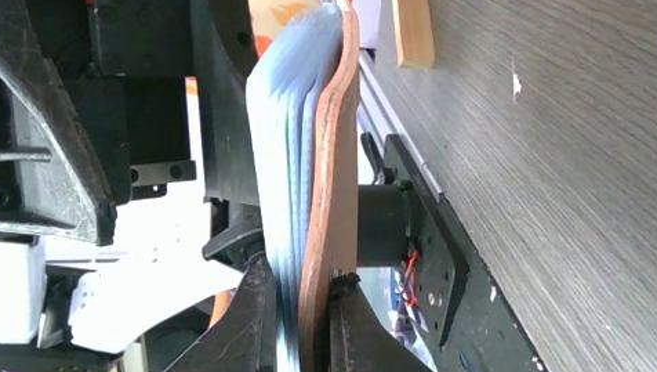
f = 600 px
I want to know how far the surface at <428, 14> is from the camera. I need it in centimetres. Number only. 43.0
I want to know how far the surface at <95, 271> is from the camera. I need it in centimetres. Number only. 50.5
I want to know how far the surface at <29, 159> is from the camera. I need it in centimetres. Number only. 18.2
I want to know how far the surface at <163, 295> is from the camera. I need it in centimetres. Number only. 45.4
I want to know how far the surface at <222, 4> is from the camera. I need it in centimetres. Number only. 23.8
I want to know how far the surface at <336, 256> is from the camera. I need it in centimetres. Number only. 12.5
